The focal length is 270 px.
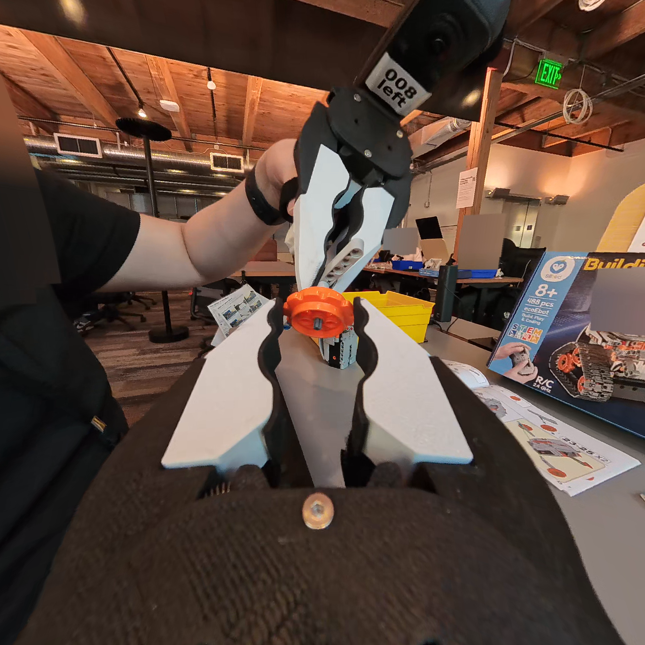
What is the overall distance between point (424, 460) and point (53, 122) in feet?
23.896

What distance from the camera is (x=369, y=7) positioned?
2485 mm

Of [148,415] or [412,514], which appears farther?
[148,415]

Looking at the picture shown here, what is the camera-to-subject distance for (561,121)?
4974mm

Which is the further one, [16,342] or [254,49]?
[254,49]

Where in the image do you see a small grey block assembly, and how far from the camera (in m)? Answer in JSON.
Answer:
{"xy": [340, 350], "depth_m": 0.509}

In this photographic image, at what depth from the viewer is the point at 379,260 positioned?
3.994m

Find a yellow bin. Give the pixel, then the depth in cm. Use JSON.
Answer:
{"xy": [397, 312], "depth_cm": 62.0}

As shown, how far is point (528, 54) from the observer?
305.6cm

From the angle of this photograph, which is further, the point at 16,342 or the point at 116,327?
the point at 116,327

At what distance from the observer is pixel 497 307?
2.580 metres

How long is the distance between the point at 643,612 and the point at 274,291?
2.650 m

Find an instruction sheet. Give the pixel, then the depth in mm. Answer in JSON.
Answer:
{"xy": [558, 439], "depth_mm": 331}

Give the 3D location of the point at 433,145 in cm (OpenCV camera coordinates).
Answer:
(186.5, -297.7, 454.6)

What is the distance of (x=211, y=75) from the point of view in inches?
160.16

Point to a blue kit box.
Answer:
(575,324)

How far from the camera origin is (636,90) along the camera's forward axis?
3677 mm

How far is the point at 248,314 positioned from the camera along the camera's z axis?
174.0 cm

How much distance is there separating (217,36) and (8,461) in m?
3.280

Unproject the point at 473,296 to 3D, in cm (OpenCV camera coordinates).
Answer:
(147.5, -25.2, 264.8)

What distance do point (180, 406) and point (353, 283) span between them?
12.962 ft
